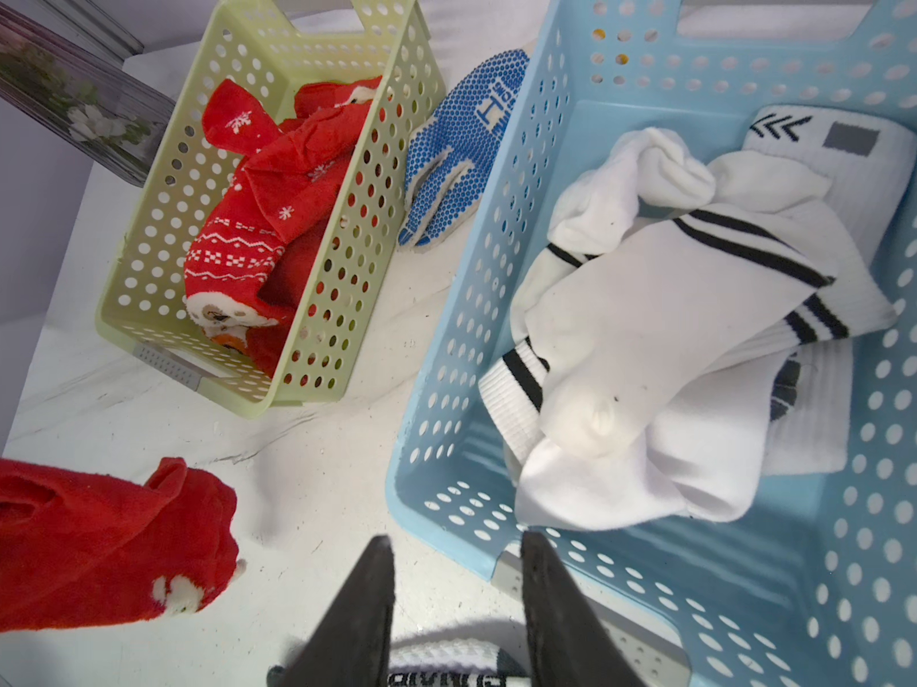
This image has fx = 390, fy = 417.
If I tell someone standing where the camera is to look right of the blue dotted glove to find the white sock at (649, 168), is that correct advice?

Yes.

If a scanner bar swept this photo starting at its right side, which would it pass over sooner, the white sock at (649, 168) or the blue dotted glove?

The white sock.

